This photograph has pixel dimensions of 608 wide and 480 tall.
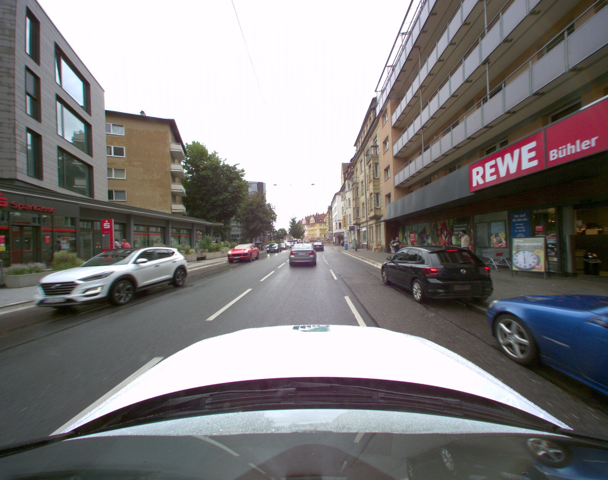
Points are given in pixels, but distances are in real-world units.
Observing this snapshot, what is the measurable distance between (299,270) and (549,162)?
954cm

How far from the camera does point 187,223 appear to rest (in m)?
28.5

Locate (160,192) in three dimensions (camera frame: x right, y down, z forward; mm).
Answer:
(-19320, -5946, 29767)

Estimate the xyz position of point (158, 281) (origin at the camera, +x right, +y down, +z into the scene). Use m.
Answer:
(-5.13, 1.45, 7.82)

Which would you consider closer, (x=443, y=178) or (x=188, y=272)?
(x=188, y=272)

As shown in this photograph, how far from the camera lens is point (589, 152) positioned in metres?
5.14

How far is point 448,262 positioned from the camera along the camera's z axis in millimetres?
5447

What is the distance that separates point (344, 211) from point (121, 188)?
134 ft

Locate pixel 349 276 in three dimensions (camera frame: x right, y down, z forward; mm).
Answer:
(1779, 1620, 9828)

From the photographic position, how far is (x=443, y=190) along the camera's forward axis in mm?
11229

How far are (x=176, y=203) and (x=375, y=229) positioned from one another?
26327 millimetres

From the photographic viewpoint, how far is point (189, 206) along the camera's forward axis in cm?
4066

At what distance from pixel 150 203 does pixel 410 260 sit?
3307 centimetres

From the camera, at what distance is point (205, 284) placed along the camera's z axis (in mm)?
9136

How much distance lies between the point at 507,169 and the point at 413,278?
4983 mm

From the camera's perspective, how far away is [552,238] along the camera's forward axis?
8.04m

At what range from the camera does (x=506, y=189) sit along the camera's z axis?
886 centimetres

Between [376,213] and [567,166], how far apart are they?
19185 mm

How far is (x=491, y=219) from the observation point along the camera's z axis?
10.8m

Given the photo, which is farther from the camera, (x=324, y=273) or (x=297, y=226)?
(x=297, y=226)

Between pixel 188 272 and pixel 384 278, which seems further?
pixel 188 272

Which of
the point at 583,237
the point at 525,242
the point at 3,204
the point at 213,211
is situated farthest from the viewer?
the point at 213,211

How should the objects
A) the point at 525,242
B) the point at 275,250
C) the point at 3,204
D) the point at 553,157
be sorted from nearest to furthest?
1. the point at 553,157
2. the point at 525,242
3. the point at 3,204
4. the point at 275,250
